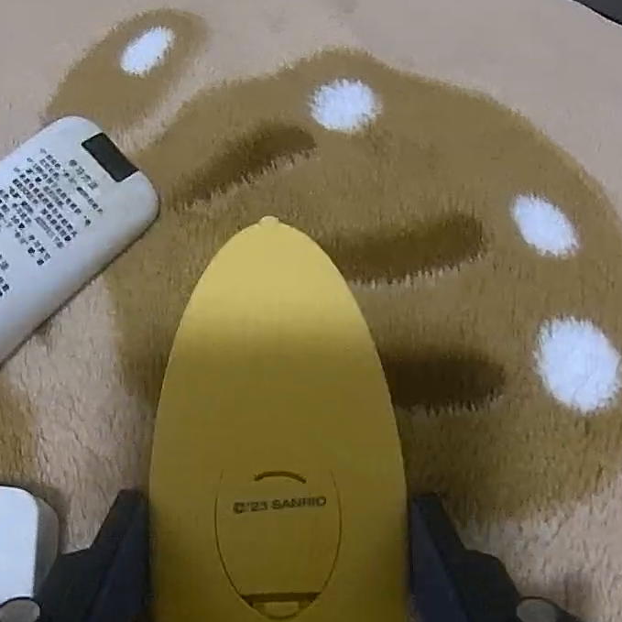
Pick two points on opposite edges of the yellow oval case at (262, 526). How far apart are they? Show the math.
Physical span: about 5.1 cm
Edges: (151, 528), (405, 524)
Span in the image = sqrt((405 - 151)^2 + (528 - 524)^2) = 254 px
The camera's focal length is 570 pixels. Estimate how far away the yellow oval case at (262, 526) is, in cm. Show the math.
Depth = focal length * physical span / span in the image = 570 * 5.1 / 254 = 11.4 cm
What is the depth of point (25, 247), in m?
0.120
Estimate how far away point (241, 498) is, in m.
0.108
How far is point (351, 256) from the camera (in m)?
0.140
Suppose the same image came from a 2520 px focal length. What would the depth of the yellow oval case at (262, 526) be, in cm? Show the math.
Depth = focal length * physical span / span in the image = 2520 * 5.1 / 254 = 50.6 cm
